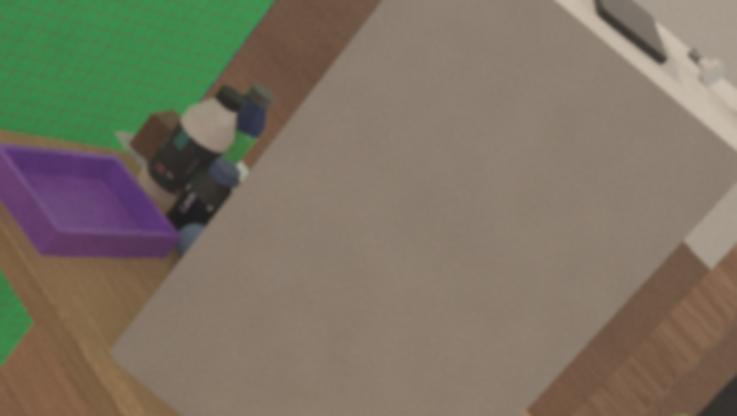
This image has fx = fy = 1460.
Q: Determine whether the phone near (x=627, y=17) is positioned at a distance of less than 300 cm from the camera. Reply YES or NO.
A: YES.
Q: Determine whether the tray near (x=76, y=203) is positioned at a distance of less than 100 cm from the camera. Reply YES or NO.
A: NO.
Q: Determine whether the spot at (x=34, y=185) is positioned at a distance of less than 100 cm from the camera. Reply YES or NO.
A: NO.
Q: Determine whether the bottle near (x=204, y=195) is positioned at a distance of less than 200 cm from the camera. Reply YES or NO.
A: YES.
